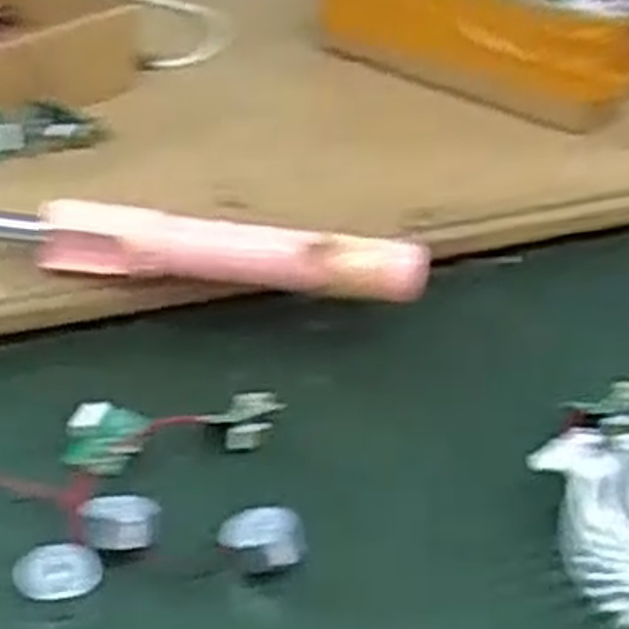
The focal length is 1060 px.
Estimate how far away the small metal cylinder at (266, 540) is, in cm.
40.3
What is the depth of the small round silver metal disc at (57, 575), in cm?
38.6
